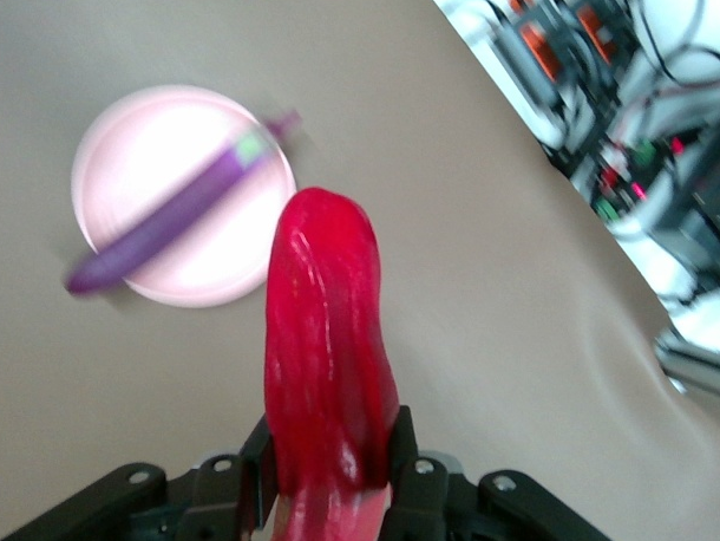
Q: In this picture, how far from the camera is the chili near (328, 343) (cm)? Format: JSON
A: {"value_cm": 11}
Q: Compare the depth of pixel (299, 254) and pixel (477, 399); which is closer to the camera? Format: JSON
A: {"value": "pixel (299, 254)"}
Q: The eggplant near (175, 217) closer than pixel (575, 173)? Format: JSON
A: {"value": true}
